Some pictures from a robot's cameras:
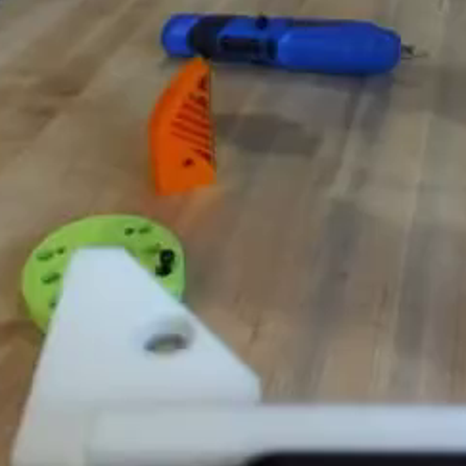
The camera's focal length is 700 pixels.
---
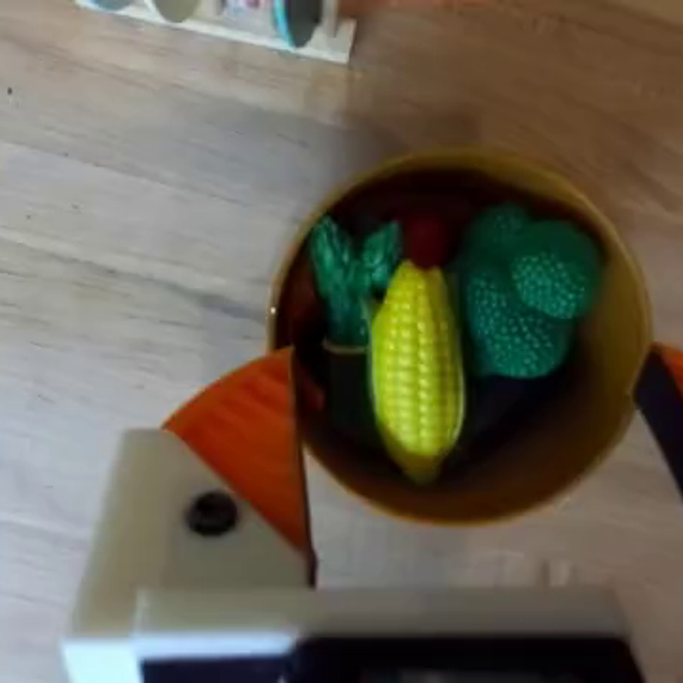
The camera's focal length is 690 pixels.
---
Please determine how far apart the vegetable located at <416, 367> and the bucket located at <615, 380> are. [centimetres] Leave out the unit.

8.3

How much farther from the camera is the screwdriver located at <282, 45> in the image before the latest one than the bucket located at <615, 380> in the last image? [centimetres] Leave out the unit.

31.7

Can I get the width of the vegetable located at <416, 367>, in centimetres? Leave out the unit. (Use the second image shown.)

3.2

